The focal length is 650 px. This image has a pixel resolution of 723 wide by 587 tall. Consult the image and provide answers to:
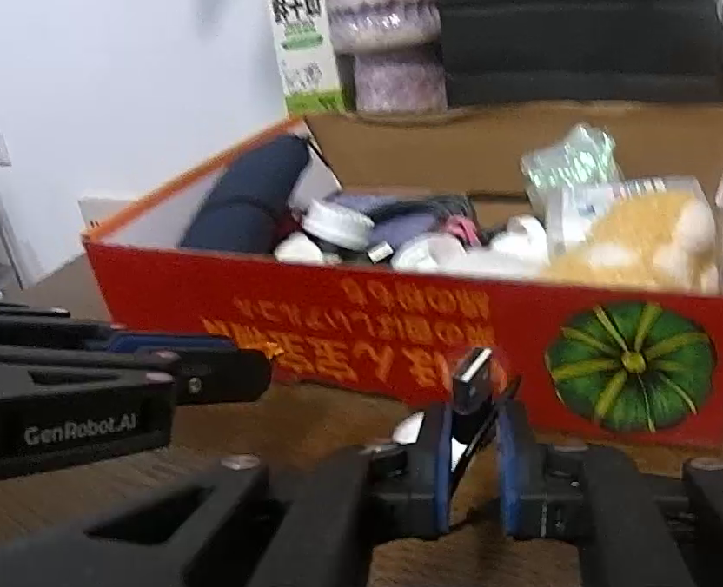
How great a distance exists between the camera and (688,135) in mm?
359

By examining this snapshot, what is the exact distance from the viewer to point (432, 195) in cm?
44.2

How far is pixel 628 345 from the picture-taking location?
0.664 feet

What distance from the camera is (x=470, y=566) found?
0.198 m

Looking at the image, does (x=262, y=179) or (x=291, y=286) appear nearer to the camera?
(x=291, y=286)

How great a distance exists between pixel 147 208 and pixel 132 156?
864mm

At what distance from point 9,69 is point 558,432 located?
4.993 ft

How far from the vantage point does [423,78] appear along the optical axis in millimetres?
638

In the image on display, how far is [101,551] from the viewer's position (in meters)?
0.066

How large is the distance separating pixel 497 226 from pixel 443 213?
0.136ft

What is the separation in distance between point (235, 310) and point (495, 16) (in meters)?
0.396

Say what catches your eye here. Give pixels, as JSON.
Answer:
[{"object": "black USB cable", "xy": [477, 376]}]

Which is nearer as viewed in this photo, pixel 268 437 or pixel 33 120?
pixel 268 437

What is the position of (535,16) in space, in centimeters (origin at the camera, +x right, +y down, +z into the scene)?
(14.7, -24.4, 51.7)

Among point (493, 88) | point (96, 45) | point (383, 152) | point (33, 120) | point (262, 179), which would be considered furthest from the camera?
point (33, 120)

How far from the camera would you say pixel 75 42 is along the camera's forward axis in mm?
1105

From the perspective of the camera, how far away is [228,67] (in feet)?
3.002

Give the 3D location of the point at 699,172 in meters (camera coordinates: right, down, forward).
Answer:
(0.214, -0.077, 0.367)
